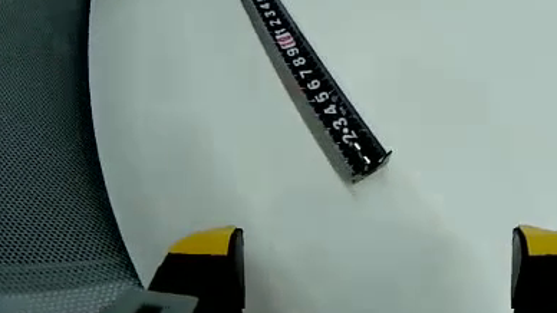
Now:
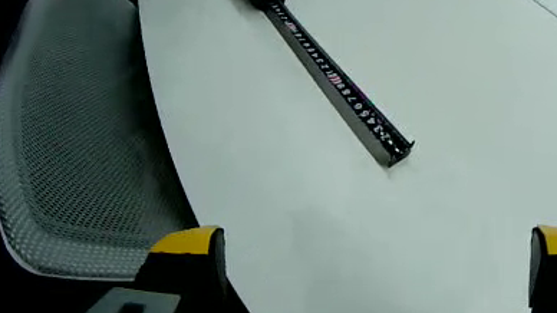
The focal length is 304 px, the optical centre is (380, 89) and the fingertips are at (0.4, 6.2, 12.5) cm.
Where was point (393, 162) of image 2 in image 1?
[361, 174]
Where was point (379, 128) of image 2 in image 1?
[342, 122]
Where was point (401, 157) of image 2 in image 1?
[372, 169]
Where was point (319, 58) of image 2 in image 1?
[270, 9]
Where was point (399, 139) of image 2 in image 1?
[371, 144]
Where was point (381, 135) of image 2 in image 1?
[343, 134]
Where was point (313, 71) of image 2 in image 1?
[259, 28]
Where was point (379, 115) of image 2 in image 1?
[343, 101]
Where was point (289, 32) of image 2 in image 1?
out of view
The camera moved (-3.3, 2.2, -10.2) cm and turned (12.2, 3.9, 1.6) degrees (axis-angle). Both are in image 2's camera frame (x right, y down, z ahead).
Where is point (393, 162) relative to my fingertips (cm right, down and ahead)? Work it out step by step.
In image 1: (361, 174)
Lens distortion: small
Without the rotation = (361, 174) rotated by (-12.2, -3.9, -1.6) degrees = (341, 251)
Disparity in y = 251 - 162 = 89 px
Pixels from centre = 251 - 89 = 162 px
Depth = (focal length * move down - pixels from centre * move ahead) / disparity = (304 * 2.2 - 162 * (-10.2)) / 89 = (668.8 - (-1652.4)) / 89 = 2321.2 / 89 = 26.1 cm
Right of the camera = (x - centre x) * depth / focal length = (393 - 380) * 26.1 / 304 = 1.1 cm
Down from the camera = (y - centre y) * depth / focal length = (162 - 89) * 26.1 / 304 = 6.3 cm
From the fingertips = (right, down, depth) - fingertips = (1.1, 6.3, 26.1) - (0.4, 6.2, 12.5) = (0.7, 0.1, 13.6) cm
Is that point where the fingertips would close? no
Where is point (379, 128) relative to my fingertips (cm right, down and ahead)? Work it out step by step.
In image 1: (342, 122)
Lens distortion: small
Without the rotation = (342, 122) rotated by (-12.2, -3.9, -1.6) degrees = (320, 192)
Disparity in y = 192 - 128 = 64 px
Pixels from centre = 192 - 89 = 103 px
Depth = (focal length * move down - pixels from centre * move ahead) / disparity = (304 * 2.2 - 103 * (-10.2)) / 64 = (668.8 - (-1050.6)) / 64 = 1719.4 / 64 = 26.9 cm
Right of the camera = (x - centre x) * depth / focal length = (379 - 380) * 26.9 / 304 = -0.1 cm
Down from the camera = (y - centre y) * depth / focal length = (128 - 89) * 26.9 / 304 = 3.5 cm
From the fingertips = (right, down, depth) - fingertips = (-0.1, 3.5, 26.9) - (0.4, 6.2, 12.5) = (-0.5, -2.7, 14.4) cm
Is that point where the fingertips would close? no
